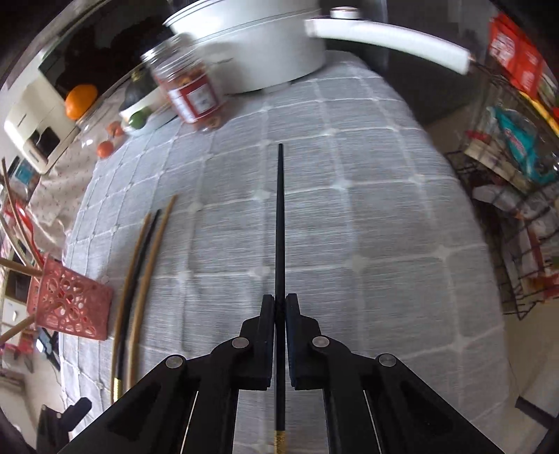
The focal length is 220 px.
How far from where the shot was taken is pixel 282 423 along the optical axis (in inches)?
3.44

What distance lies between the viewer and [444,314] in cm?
11.2

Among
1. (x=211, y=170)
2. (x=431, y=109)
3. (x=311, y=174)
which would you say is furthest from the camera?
(x=431, y=109)

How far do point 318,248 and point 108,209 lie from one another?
0.312 meters

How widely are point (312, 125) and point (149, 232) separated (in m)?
0.213

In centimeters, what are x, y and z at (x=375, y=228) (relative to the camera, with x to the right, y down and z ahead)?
(7.1, -1.3, 15.1)

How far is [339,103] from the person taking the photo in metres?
0.212

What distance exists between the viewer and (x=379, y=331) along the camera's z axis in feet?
0.405

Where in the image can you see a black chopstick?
(280, 224)

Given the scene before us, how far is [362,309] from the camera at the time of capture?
0.132 m

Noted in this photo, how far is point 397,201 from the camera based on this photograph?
6.04 inches

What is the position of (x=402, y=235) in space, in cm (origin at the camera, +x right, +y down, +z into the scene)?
(9.0, -0.8, 14.3)

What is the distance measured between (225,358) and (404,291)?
12.1 cm

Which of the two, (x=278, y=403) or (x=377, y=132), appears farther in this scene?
(x=377, y=132)

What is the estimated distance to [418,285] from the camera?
127 millimetres

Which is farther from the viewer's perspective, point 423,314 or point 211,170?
point 211,170

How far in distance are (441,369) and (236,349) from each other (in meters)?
0.136

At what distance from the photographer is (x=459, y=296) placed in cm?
11.3
